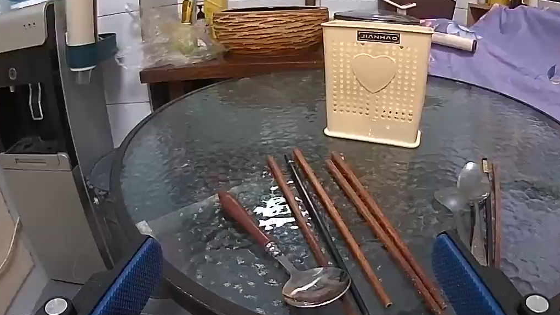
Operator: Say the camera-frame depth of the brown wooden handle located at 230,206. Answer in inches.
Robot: The depth is 12.0in.
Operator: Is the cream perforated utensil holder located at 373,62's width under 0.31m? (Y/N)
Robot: Y
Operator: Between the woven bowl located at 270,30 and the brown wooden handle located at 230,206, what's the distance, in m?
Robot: I get 0.733m.
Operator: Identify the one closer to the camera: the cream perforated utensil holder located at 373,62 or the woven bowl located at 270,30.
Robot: The cream perforated utensil holder is closest.
